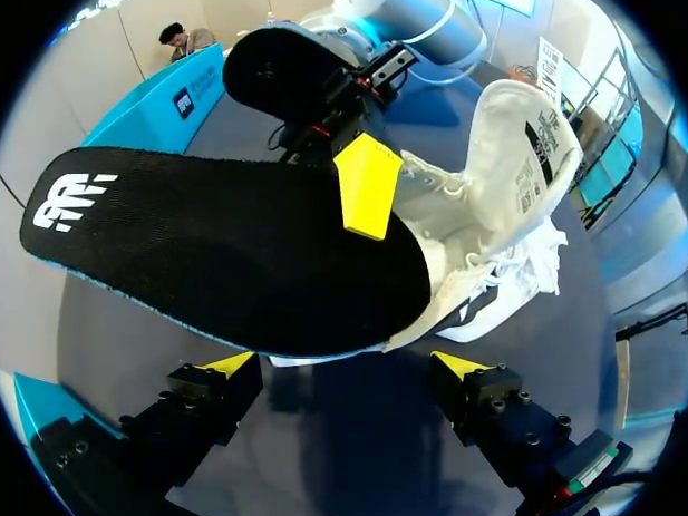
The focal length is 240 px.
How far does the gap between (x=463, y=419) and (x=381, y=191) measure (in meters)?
0.098

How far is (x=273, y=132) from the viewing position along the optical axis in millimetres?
307

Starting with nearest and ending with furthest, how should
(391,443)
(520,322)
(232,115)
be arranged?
(391,443) < (520,322) < (232,115)

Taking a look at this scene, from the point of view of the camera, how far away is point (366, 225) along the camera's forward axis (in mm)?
89

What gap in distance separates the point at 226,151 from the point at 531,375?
0.471 m

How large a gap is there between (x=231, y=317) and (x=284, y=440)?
5.90 inches

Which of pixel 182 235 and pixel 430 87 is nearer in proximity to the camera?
pixel 182 235

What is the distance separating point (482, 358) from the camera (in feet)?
0.541

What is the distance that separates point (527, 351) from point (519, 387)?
0.156 meters

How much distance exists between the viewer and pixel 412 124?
0.306 meters

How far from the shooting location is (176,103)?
0.260m

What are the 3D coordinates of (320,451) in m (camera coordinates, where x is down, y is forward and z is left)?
(0.153, 0.139, 0.019)

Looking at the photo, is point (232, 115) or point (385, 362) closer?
point (385, 362)

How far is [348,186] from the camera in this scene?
0.089m

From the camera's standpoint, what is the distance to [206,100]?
35.5cm

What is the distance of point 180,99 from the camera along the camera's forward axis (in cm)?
26.5

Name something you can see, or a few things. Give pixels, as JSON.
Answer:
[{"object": "shoe", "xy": [515, 139]}]

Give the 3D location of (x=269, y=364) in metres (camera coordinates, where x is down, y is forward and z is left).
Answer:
(0.087, 0.172, 0.061)
